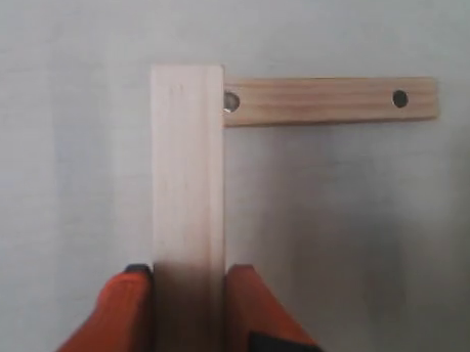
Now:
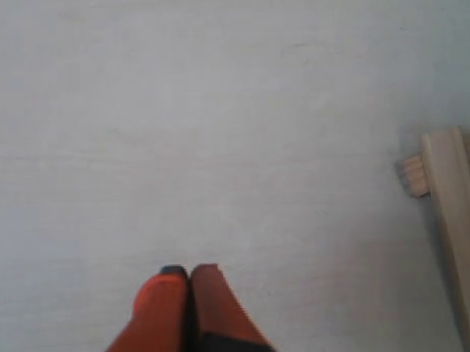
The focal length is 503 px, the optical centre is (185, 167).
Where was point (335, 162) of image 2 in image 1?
[74, 75]
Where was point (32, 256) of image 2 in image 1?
out of view
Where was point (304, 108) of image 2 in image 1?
[30, 3]
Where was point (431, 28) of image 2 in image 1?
out of view
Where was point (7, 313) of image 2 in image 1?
out of view
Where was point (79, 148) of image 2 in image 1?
out of view
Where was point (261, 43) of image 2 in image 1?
out of view
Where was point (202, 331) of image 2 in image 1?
on the gripper
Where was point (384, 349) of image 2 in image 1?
hidden
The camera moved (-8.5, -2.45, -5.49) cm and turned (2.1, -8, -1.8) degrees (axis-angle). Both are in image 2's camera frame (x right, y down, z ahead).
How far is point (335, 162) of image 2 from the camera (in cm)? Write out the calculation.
Match in image 1: (74, 75)
Lens distortion: small
With the camera's turn undone = (74, 75) rotated by (-2.1, 8, 1.8) degrees = (149, 93)
Parallax in x = 149 - 335 = -186 px
Pixels from centre = 149 - 185 = -36 px
Depth = (focal length * move right - pixels from centre * move ahead) / parallax = (503 * (-8.5) - (-36) * (-5.49)) / (-186) = (-4275.5 - 197.64) / (-186) = -4473.14 / (-186) = 24.0 cm
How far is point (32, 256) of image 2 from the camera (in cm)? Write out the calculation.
Match in image 1: out of view, so can't triangulate
Estimated depth: about 21.9 cm
